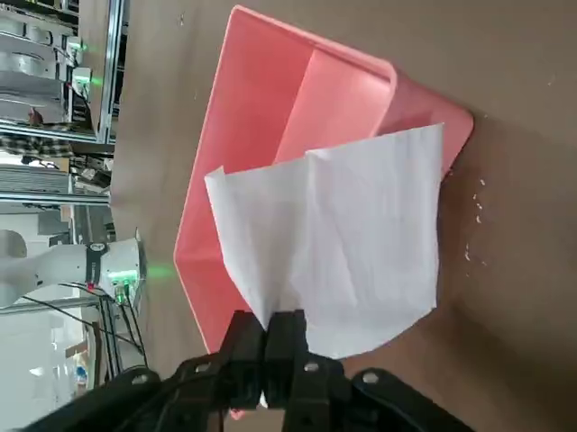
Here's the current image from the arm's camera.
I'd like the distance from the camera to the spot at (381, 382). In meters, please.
0.096 meters

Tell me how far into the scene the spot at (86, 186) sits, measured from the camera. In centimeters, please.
471.7 centimeters

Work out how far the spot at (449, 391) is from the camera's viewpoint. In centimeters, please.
25.7 centimeters

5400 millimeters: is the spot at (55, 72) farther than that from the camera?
no

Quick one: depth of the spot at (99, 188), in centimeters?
479.3 centimeters

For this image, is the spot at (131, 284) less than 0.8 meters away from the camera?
no

